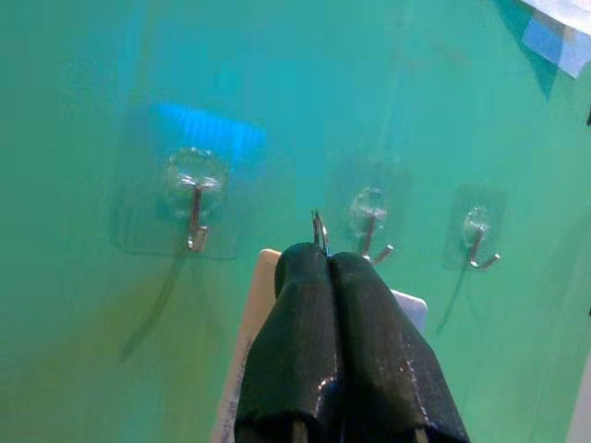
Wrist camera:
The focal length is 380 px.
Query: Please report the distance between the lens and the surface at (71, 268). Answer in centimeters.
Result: 14.8 centimeters from the camera.
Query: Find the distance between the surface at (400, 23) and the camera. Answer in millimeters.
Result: The camera is 198 millimeters from the surface at (400, 23).
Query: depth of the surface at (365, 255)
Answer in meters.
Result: Its depth is about 0.216 meters.
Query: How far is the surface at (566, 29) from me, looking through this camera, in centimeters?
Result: Approximately 27.7 centimeters.
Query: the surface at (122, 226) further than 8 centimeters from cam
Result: Yes.
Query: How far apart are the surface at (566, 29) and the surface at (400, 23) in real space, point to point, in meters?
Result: I'd say 0.168 meters.
